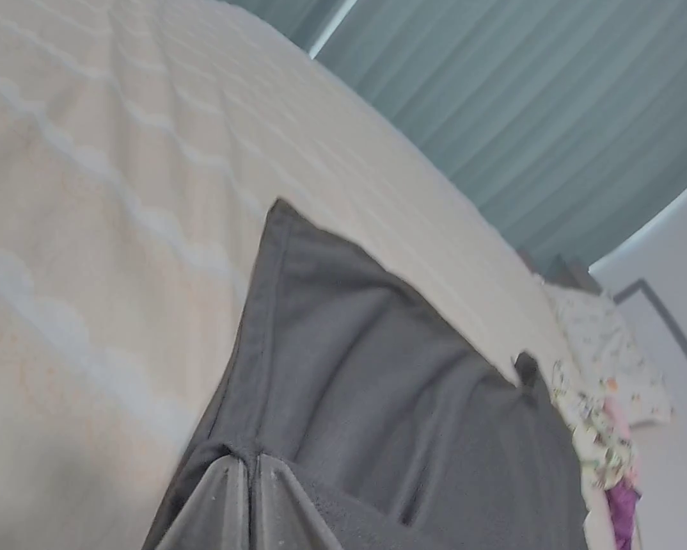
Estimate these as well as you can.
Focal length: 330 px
which nearer the spot at pixel 55,492 or the spot at pixel 29,148 ... the spot at pixel 55,492
which nearer the spot at pixel 80,177 or the spot at pixel 112,10 ... the spot at pixel 80,177
which nearer the spot at pixel 49,180 or the spot at pixel 331,87 ... the spot at pixel 49,180
the spot at pixel 1,510 depth from viewpoint ... 4.4 cm
distance from the spot at pixel 80,177 to the spot at pixel 112,10 ... 34.5 cm
3D dist the spot at pixel 331,87 to the spot at pixel 55,492 ... 93.0 cm
